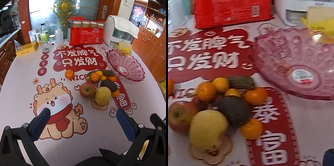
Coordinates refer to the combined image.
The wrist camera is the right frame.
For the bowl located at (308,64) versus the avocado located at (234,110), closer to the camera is the avocado.
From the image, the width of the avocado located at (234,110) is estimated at 0.045 meters.
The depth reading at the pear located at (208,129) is 0.294 meters.
